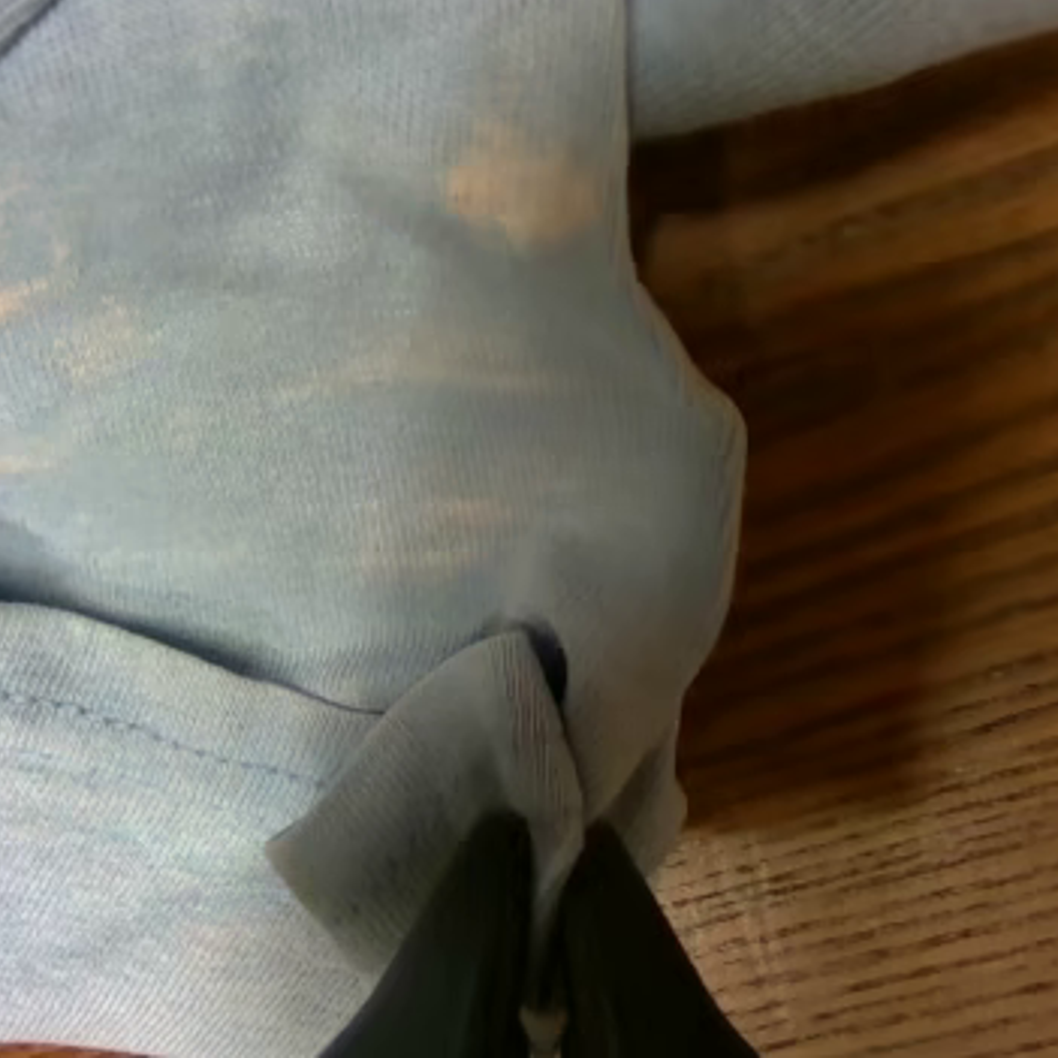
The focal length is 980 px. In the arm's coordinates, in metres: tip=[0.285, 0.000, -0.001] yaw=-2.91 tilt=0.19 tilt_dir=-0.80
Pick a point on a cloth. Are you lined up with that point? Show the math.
Cloth: pixel (170, 438)
Going straight down, the gripper lands at: (550, 831)
Offset right in the image: about -0.036 m
Offset up in the image: about 0.041 m
Image right, in the arm's axes = (cos(yaw), sin(yaw)) = (cos(-2.91), sin(-2.91)) = (-0.973, -0.230)
Image up, in the arm's axes = (-sin(yaw), cos(yaw)) = (0.230, -0.973)
Move = offset right * image right + offset up * image up = -0.036 * (-0.973, -0.230) + 0.041 * (0.230, -0.973) = (0.044, -0.032) m
New position = tip + move = (0.285, 0.000) + (0.044, -0.032) = (0.329, -0.032) m
Distance to move = sqrt(0.044^2 + (-0.032)^2) = 0.054 m
Lined up (within 0.02 m)? 0.054 >= 0.02, so no
